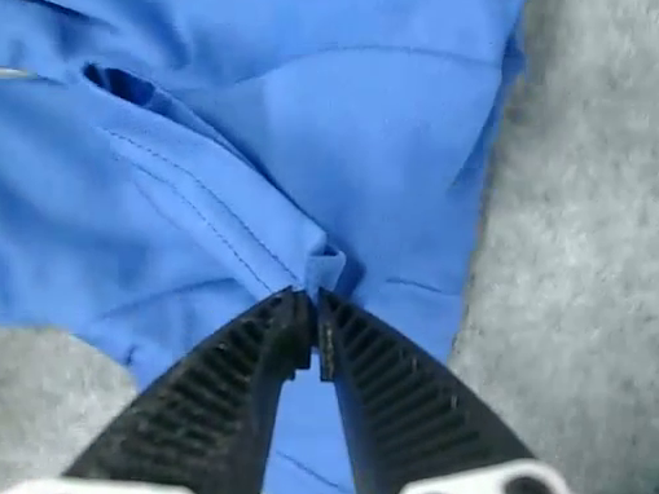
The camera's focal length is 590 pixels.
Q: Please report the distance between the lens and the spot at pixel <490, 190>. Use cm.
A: 20.9 cm
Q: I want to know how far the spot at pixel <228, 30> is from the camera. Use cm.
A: 18.9 cm
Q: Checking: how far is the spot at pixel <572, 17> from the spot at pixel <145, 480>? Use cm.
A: 18.6 cm
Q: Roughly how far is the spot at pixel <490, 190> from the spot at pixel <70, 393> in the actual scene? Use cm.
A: 18.5 cm
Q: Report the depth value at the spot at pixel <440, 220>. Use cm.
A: 19.6 cm
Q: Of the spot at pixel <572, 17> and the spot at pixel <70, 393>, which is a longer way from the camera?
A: the spot at pixel <70, 393>
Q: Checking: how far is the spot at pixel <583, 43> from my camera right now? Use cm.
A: 19.3 cm
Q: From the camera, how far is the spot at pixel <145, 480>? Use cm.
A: 8.3 cm
